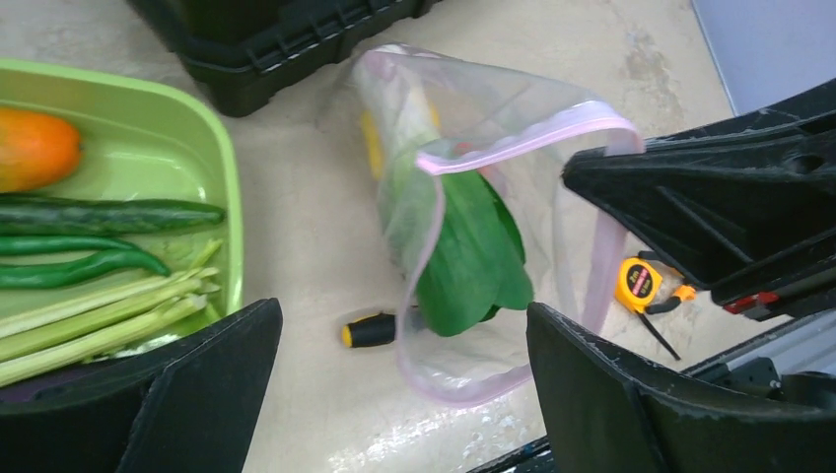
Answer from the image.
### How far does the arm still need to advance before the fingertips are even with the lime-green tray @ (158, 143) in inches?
8.8

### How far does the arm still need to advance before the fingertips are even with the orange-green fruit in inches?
7.0

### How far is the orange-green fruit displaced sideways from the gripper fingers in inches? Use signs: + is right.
-10.8

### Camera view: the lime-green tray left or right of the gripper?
left

